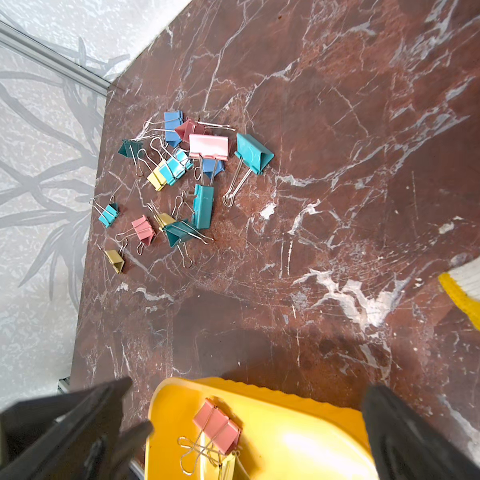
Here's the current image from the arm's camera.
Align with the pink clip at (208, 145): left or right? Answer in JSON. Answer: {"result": "left"}
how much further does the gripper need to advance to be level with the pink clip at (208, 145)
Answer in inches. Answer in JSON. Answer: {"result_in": 11.4}
